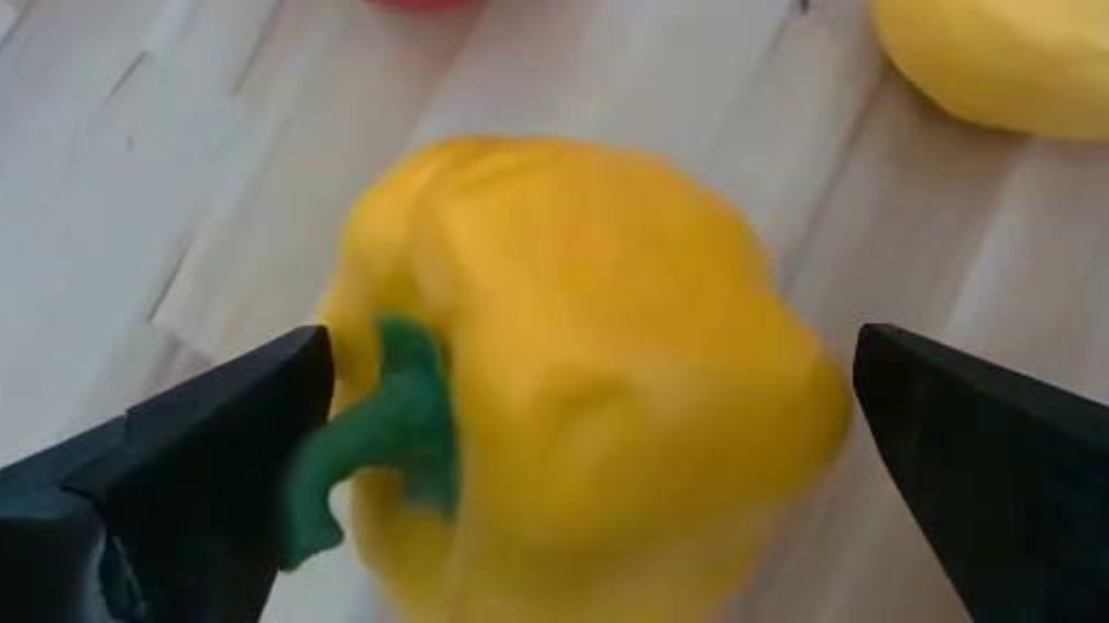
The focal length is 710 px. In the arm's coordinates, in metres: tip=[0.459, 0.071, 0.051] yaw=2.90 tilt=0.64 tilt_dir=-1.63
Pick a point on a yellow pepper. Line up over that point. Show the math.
Yellow pepper: at (567, 383)
Going straight down, the gripper lands at: (594, 362)
Error right in the image ≈ -0.002 m
Error up in the image ≈ -0.006 m
Image right, in the arm's axes = (cos(yaw), sin(yaw)) = (cos(2.90), sin(2.90)) = (-0.971, 0.239)
Image up, in the arm's axes = (-sin(yaw), cos(yaw)) = (-0.239, -0.971)
Move = error right * image right + error up * image up = -0.002 * (-0.971, 0.239) + (-0.006) * (-0.239, -0.971) = (0.003, 0.005) m
Target = tip + move = (0.459, 0.071) + (0.003, 0.005) = (0.462, 0.076) m
Distance to move = sqrt(0.003^2 + 0.005^2) = 0.006 m
Lined up already (within 0.02 m)? 0.006 < 0.02, so yes
